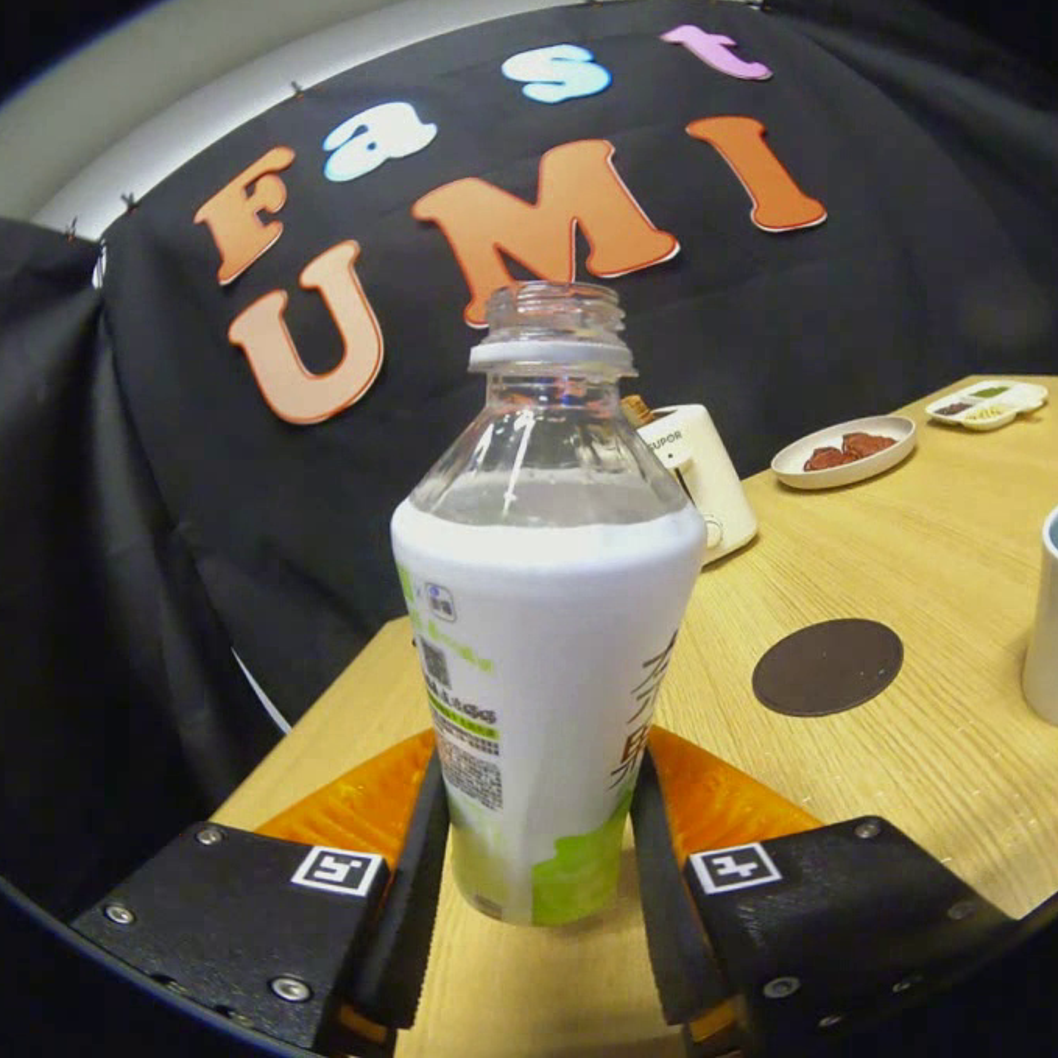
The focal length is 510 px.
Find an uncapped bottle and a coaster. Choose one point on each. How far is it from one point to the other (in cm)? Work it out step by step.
Uncapped bottle: at (546, 624), depth ≈ 7.7 cm
Coaster: at (828, 667), depth ≈ 22.7 cm
Gap in the image plane ≈ 16.5 cm
Depth gap = 22.7 - 7.7 = 15.0 cm
Total distance = sqrt(gap in the image plane^2 + depth gap^2) = sqrt(16.5^2 + 15.0^2) = 22.3 cm
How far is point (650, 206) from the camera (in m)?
0.67
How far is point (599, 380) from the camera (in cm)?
9.0
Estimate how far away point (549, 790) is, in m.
0.09
